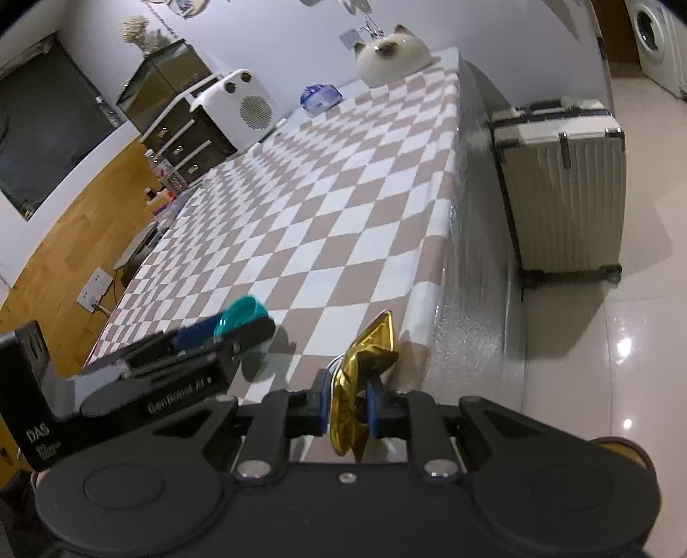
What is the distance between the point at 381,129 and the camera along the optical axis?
1.329ft

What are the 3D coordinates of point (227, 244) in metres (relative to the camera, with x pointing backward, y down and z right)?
(-0.427, -0.076, -0.174)

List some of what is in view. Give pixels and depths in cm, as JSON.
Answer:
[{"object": "crumpled gold foil wrapper", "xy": [361, 376], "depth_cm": 12.4}, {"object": "white suitcase", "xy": [563, 189], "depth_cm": 63.0}]

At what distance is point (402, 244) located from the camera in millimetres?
234

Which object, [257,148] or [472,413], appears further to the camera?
[257,148]

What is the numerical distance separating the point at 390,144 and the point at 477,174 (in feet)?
0.38

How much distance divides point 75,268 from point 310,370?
124.0cm

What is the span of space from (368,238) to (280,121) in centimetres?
79.3

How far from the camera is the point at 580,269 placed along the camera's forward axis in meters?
0.81

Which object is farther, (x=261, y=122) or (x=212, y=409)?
(x=261, y=122)

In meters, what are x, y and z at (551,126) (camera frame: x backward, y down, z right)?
(-0.559, -0.401, 0.470)

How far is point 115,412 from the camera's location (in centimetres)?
11.9

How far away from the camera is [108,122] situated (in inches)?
39.13

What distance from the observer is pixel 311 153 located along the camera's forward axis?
1.585 feet

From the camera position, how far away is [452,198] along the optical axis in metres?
0.23

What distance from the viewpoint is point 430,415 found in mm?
80

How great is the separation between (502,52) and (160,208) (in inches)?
52.62

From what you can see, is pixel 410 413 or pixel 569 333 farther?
pixel 569 333
